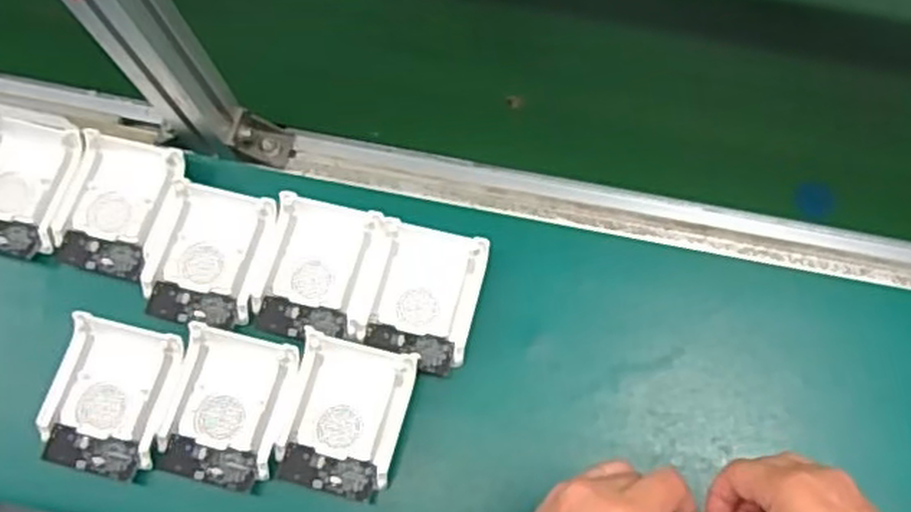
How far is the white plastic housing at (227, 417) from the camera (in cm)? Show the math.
Opposite edges: (245, 335), (205, 483)
True span ≈ 11.9 cm
Span in pixels = √((245 - 205)² + (483 - 335)²) = 153 px
Focal length ≈ 810 px
Depth = focal length × true span / span in pixels = 810 × 11.9 / 153 = 63.0 cm
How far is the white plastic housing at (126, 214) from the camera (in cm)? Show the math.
Opposite edges: (138, 141), (96, 272)
True span ≈ 11.6 cm
Span in pixels = √((138 - 96)² + (272 - 141)²) = 138 px
Depth = focal length × true span / span in pixels = 810 × 11.6 / 138 = 68.1 cm
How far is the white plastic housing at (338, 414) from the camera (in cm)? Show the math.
Opposite edges: (364, 345), (326, 493)
True span ≈ 11.8 cm
Span in pixels = √((364 - 326)² + (493 - 345)²) = 153 px
Depth = focal length × true span / span in pixels = 810 × 11.8 / 153 = 62.5 cm
